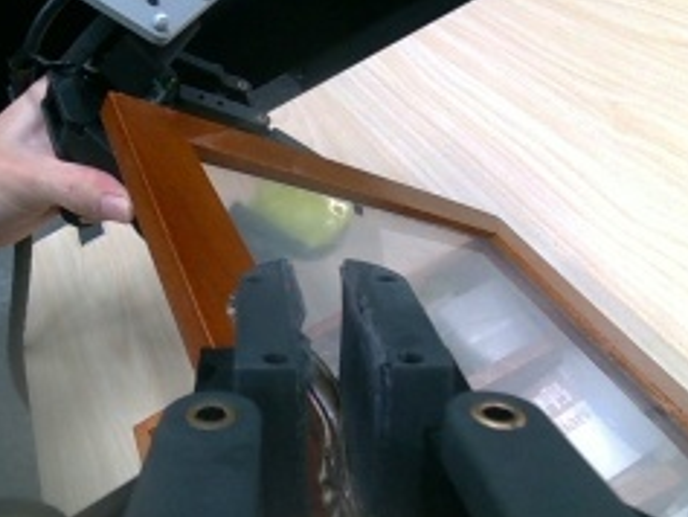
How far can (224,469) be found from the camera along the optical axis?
0.061 metres

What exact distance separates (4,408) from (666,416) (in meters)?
1.394

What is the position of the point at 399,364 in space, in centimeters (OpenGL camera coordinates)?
(0.6, -1.3, -7.8)

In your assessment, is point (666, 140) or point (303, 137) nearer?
point (666, 140)

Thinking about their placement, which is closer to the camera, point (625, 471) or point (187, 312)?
point (187, 312)

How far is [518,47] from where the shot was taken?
492 mm

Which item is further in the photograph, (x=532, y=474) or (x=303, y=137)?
(x=303, y=137)

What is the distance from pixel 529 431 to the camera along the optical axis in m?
0.069

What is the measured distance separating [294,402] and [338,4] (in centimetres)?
91.4

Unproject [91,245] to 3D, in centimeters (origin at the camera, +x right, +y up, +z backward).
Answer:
(-19.8, 1.0, -47.4)

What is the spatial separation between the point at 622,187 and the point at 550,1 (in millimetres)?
210

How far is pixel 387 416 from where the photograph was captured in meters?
0.080

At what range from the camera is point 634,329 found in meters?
0.323

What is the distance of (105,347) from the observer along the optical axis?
0.401 metres

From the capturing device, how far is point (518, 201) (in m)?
0.394

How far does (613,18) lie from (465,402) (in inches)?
18.92

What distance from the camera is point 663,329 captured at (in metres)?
0.320
